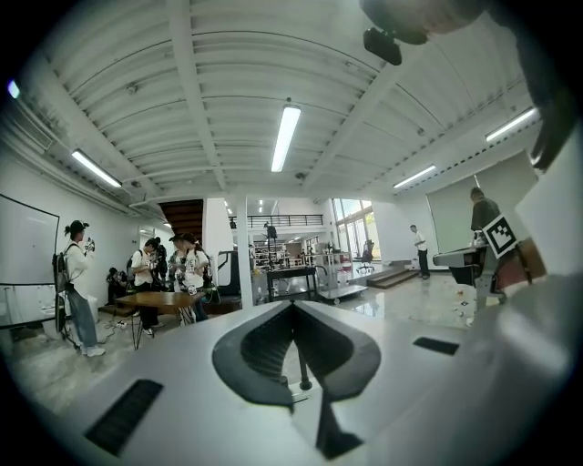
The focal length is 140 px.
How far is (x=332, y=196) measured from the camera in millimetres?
3694

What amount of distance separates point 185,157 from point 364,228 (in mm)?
5899

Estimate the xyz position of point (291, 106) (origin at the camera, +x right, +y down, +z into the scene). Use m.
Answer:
(0.003, -1.289, 1.098)

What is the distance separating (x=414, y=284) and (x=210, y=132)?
532.4cm

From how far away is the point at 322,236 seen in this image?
17.956 feet

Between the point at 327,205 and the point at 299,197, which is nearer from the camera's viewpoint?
the point at 299,197

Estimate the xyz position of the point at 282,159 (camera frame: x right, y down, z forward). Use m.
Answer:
(-0.119, -1.122, 1.922)

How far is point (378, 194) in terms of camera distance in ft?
13.622

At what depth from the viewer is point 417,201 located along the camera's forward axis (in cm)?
362.0

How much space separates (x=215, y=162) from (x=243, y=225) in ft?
4.628

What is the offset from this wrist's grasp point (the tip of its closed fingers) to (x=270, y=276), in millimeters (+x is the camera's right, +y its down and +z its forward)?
(-410, 774, 2488)

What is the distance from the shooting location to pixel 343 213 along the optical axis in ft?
17.402

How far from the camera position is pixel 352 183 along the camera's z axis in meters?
3.503

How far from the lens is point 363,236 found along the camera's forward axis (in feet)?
16.749

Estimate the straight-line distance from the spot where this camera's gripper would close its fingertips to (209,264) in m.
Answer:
2.235

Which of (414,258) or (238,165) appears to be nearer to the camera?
(238,165)

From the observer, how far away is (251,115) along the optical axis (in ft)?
4.603

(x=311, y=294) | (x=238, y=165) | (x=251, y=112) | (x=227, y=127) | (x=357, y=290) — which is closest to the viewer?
(x=251, y=112)

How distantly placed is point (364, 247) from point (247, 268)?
14.630 feet

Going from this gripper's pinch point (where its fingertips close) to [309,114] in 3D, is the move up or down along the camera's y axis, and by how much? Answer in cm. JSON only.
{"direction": "up", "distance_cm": 162.9}

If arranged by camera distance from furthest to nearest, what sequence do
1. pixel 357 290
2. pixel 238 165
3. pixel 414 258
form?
pixel 414 258, pixel 357 290, pixel 238 165

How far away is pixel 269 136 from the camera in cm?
180.5

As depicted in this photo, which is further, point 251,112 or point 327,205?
point 327,205

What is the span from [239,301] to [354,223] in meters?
4.876

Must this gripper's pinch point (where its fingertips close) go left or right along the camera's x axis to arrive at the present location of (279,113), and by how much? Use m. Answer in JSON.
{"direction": "left", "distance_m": 0.155}

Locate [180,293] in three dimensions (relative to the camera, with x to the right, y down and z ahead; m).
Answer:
(-1.444, 0.786, 1.441)

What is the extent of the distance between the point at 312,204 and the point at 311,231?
1.197 meters
